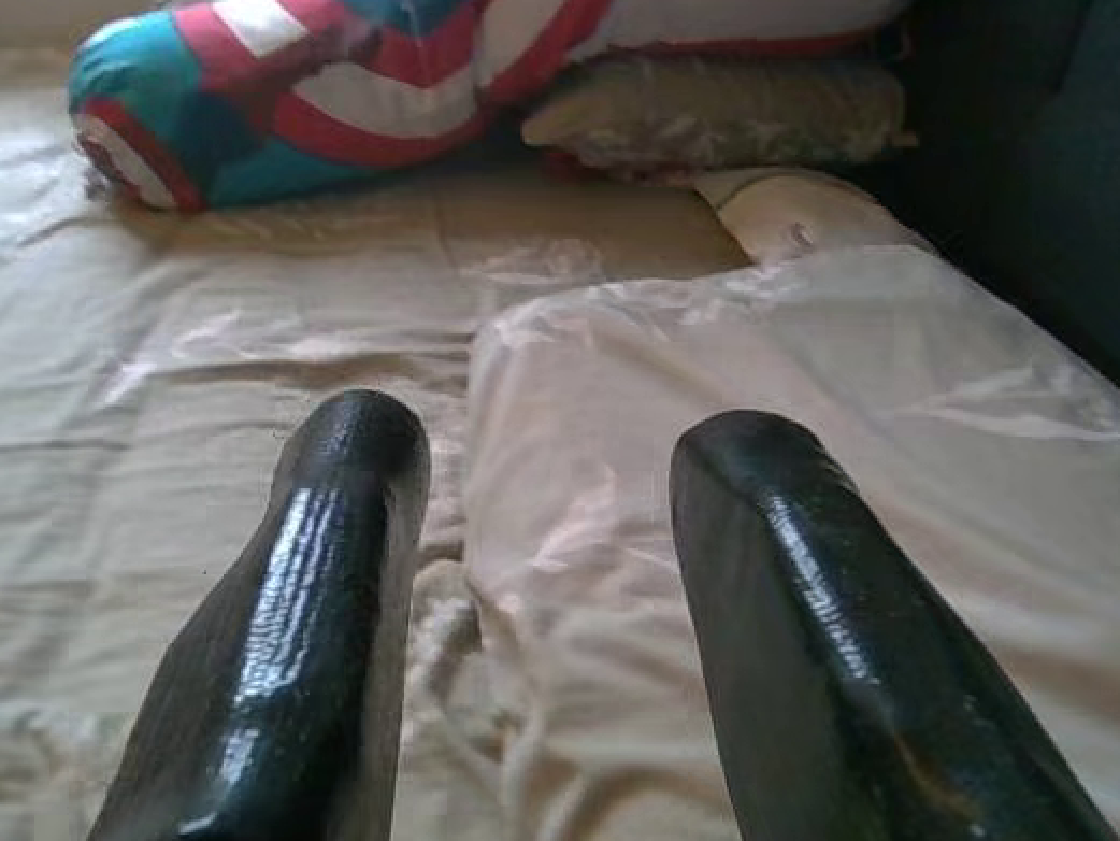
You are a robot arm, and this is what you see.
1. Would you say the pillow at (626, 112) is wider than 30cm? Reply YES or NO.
NO
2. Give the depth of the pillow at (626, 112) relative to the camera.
approximately 88.4cm
